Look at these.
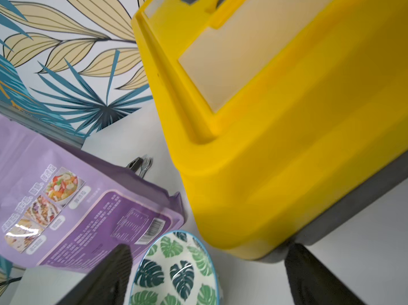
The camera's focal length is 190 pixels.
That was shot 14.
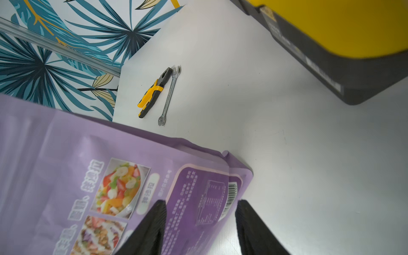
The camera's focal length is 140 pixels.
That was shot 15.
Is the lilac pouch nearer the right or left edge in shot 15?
Left

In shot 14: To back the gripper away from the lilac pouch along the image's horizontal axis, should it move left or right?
Right

